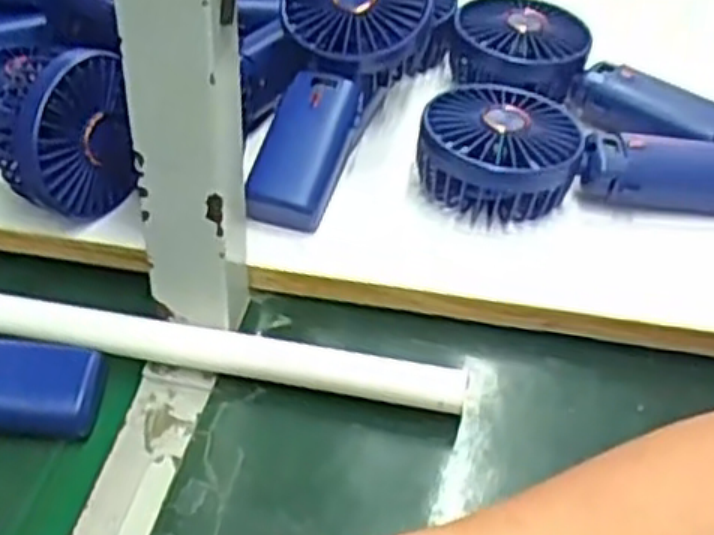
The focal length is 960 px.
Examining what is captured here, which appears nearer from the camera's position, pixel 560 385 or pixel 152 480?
pixel 152 480

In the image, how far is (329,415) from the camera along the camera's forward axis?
451 mm

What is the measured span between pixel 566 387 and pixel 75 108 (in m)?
0.281

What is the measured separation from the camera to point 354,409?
0.452 m

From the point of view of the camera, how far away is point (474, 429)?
0.447m

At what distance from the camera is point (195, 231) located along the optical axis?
425 mm

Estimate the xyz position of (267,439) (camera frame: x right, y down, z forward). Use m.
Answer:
(-0.041, 0.079, 0.435)

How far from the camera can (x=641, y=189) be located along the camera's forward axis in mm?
527

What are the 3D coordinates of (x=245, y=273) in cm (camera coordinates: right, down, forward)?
(-5.9, 0.3, 50.3)

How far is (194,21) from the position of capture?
1.160 ft

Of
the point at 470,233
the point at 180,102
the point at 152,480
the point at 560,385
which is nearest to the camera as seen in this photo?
the point at 180,102

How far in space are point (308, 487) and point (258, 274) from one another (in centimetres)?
12.5

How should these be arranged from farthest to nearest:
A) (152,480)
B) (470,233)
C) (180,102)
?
1. (470,233)
2. (152,480)
3. (180,102)

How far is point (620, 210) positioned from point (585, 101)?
0.299ft

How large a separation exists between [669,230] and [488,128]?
0.117 meters

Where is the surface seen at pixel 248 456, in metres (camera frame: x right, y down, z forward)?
(-0.049, 0.085, 0.426)

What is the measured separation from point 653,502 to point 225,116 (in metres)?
0.219

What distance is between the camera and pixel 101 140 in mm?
496

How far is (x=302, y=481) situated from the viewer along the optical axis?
0.424m

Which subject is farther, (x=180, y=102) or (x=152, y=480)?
(x=152, y=480)

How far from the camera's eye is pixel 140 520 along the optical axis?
1.325 feet

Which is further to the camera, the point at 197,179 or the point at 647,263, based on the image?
the point at 647,263

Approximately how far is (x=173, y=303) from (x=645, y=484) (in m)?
0.228
